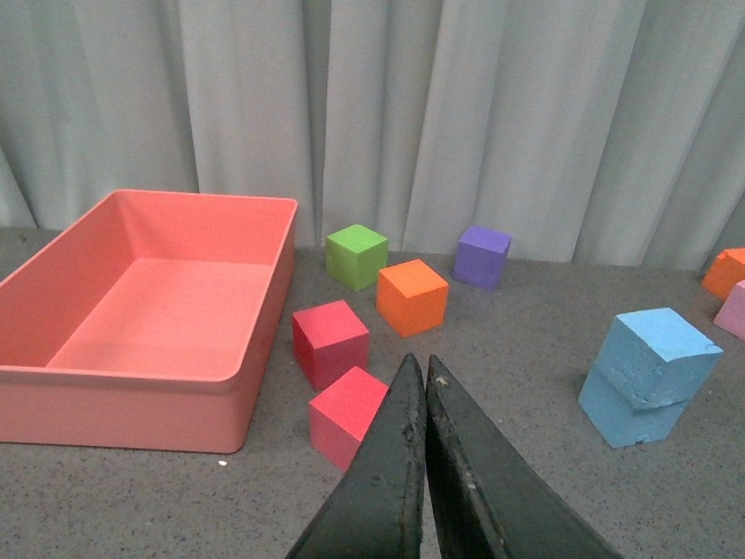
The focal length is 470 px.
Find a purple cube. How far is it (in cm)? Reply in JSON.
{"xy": [482, 247], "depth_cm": 62.2}
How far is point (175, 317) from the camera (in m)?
0.554
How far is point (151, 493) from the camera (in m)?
0.369
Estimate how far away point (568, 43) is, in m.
0.559
